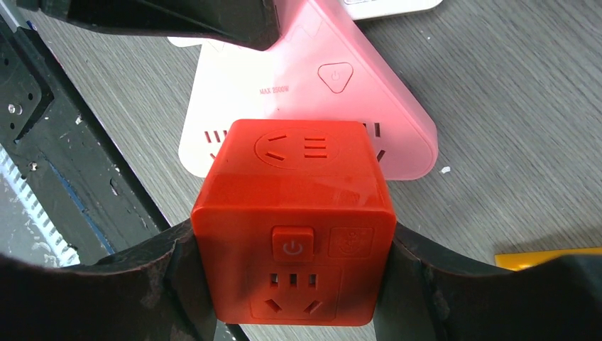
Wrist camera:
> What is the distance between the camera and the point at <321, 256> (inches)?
about 3.7 inches
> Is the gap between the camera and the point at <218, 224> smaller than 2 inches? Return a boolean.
false
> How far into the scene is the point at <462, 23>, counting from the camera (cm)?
about 16.1 centimetres
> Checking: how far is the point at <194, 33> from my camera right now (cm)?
about 11.3 centimetres
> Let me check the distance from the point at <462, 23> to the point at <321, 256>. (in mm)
about 147 millimetres
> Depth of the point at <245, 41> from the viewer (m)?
about 0.127 metres
